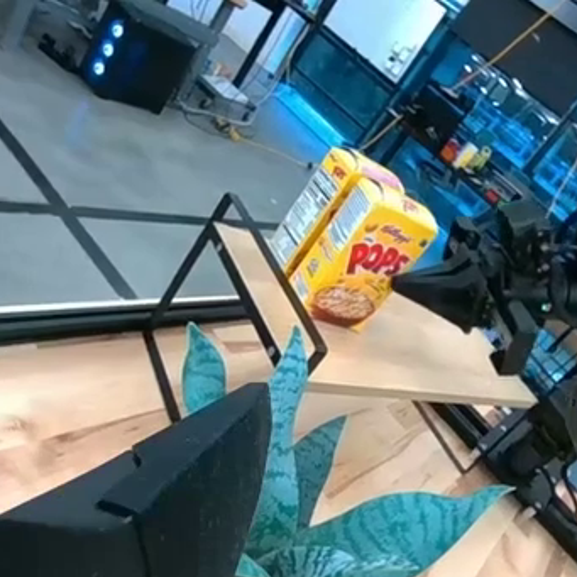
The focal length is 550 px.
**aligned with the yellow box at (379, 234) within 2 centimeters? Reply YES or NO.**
NO

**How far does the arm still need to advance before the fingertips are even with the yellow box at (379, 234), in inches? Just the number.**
14.2

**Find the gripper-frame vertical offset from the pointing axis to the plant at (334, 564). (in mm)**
down: 156

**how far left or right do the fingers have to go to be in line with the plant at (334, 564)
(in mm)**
left: 27

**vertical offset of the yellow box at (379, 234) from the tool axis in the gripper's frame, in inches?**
down: 1.8

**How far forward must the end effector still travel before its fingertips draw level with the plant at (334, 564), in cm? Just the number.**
11.4

